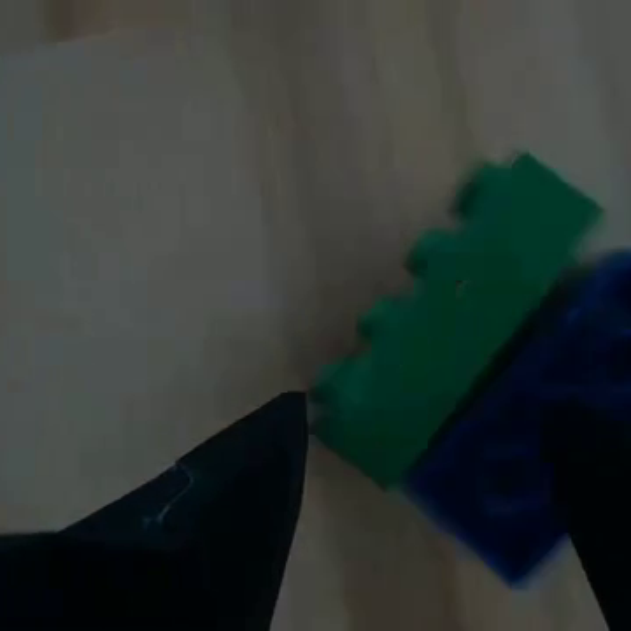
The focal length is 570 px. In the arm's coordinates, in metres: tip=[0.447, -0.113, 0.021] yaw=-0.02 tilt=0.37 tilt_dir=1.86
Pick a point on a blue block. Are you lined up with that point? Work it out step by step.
Blue block: pixel (623, 351)
Going straight down, the gripper lands at: (432, 415)
Error right in the picture ≈ 0.035 m
Error up in the picture ≈ 0.013 m
Picture right, in the arm's axes = (cos(yaw), sin(yaw)) = (cos(-0.02), sin(-0.02)) = (1.000, -0.020)
Picture up, in the arm's axes = (-sin(yaw), cos(yaw)) = (0.020, 1.000)
Move = error right · picture right + error up · picture up = 0.035 · (1.000, -0.020) + 0.013 · (0.020, 1.000) = (0.035, 0.012) m
Goal = tip + move = (0.447, -0.113) + (0.035, 0.012) = (0.482, -0.101) m
Length of the move = √(0.035² + 0.012²) = 0.037 m
Lined up (within 0.02 m)? 0.037 ≥ 0.02, so no
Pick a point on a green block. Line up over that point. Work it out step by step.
Green block: pixel (486, 269)
Going straight down, the gripper lands at: (432, 415)
Error right in the picture ≈ 0.009 m
Error up in the picture ≈ 0.028 m
Picture right, in the arm's axes = (cos(yaw), sin(yaw)) = (cos(-0.02), sin(-0.02)) = (1.000, -0.020)
Picture up, in the arm's axes = (-sin(yaw), cos(yaw)) = (0.020, 1.000)
Move = error right · picture right + error up · picture up = 0.009 · (1.000, -0.020) + 0.028 · (0.020, 1.000) = (0.010, 0.028) m
Goal = tip + move = (0.447, -0.113) + (0.010, 0.028) = (0.457, -0.085) m
Length of the move = √(0.010² + 0.028²) = 0.030 m
Lined up already (within 0.02 m)? 0.030 ≥ 0.02, so no
